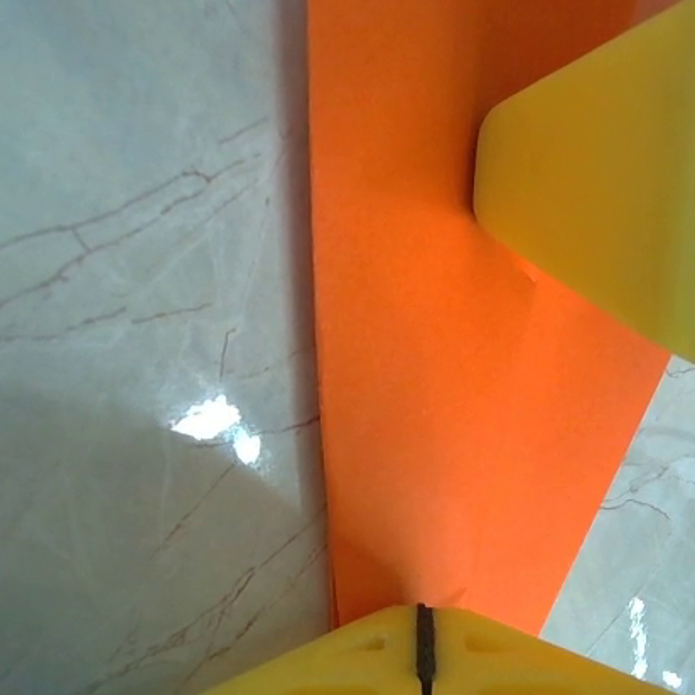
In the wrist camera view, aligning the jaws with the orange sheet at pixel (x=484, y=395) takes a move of one centimetre right and three centimetres up.
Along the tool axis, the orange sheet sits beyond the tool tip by two centimetres.
